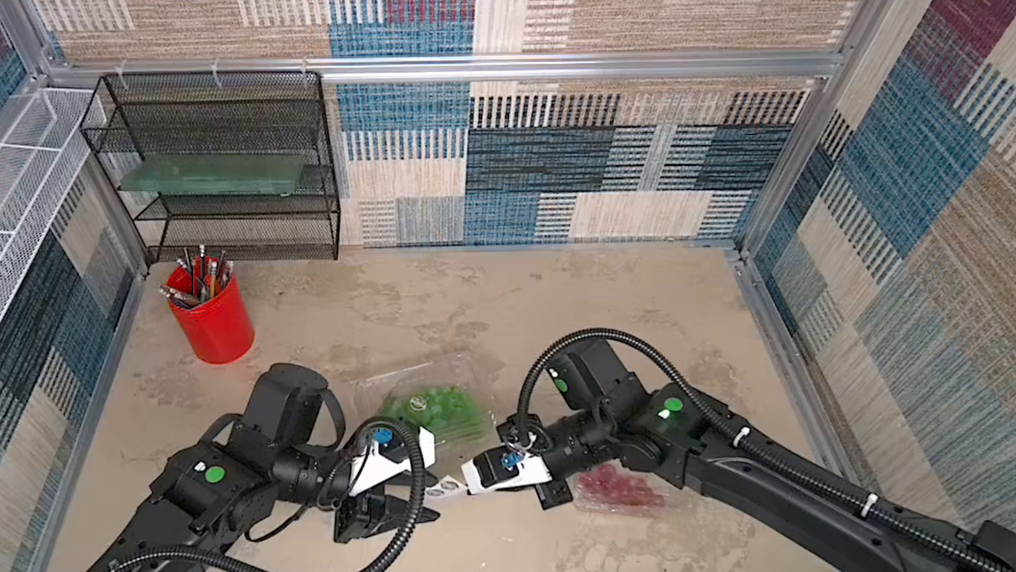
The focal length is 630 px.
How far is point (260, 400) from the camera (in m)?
0.56
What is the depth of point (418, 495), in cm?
43.3
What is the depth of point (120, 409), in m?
1.04
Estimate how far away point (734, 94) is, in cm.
103.1
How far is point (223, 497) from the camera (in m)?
0.51
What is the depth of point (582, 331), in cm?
56.0
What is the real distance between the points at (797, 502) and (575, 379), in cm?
20.8
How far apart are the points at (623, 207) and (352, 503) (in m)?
0.85
